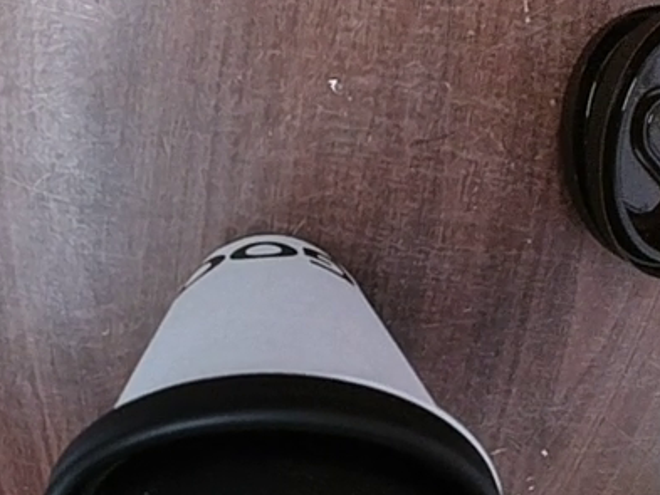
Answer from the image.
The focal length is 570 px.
> Which is farther from the spot the photo was taken from, pixel 477,242 or pixel 625,76?
pixel 477,242
> I'd like the distance from the camera to pixel 7,265.
18 cm
> In this picture, how far from the camera is pixel 115,354?
20 cm
> If you measured straight from pixel 115,354 to pixel 477,242 with a ruler, what would you get?
14 cm
> Distance of pixel 7,265 relative to pixel 625,76?
21 cm
> Is pixel 600,183 less than 40 cm away from where the picture was taken?
yes
